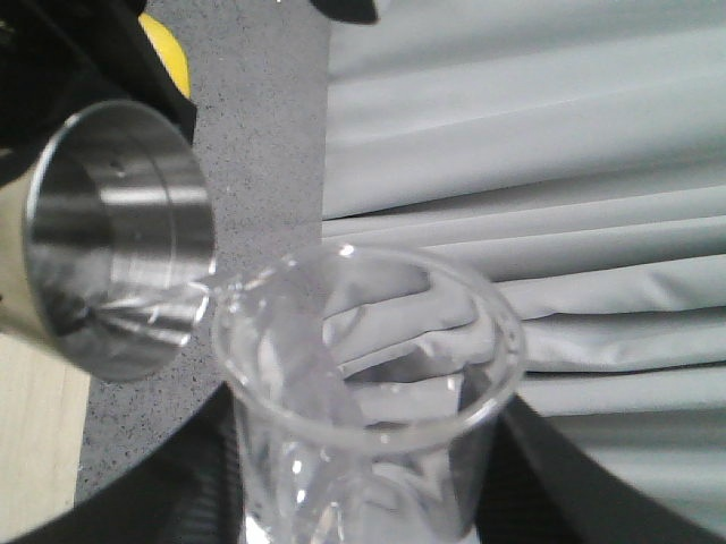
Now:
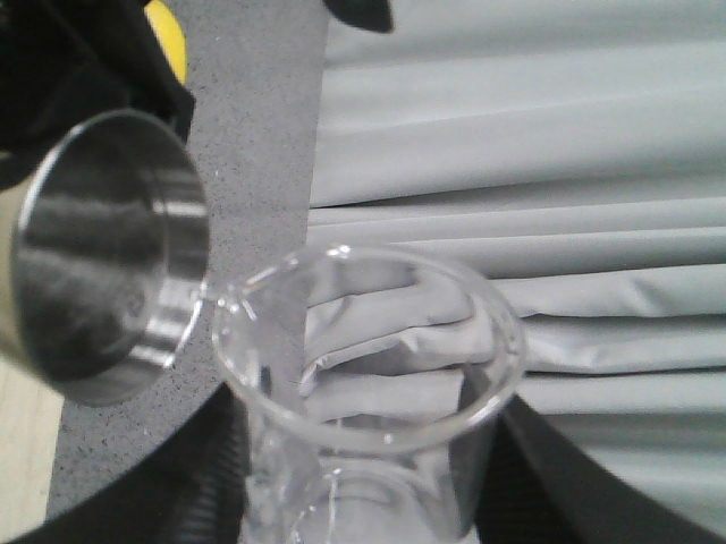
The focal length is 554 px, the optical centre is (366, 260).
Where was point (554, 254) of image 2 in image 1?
[569, 252]
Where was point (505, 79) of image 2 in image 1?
[510, 82]
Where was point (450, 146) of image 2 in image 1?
[459, 151]
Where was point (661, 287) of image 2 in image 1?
[683, 279]
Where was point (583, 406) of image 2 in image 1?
[608, 404]
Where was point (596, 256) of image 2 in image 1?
[612, 252]
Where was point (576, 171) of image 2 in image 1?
[587, 168]
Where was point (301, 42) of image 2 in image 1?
[306, 58]
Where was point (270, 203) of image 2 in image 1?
[282, 216]
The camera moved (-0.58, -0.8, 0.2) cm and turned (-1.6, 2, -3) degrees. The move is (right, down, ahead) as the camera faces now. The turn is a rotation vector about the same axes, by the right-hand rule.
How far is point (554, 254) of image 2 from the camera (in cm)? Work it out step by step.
In image 1: (569, 252)
Lens distortion: small
With the camera's turn undone = (569, 252) rotated by (1.6, -2, 3) degrees = (548, 247)
Shift in y = 247 − 254 = -7 px, too small to triangulate
Estimated depth ≈ 54.9 cm
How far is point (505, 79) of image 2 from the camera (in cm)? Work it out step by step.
In image 1: (510, 82)
Lens distortion: small
With the camera's turn undone = (510, 82) rotated by (1.6, -2, 3) degrees = (500, 74)
Shift in x = 500 − 505 = -5 px, too small to triangulate
Estimated depth ≈ 66.2 cm
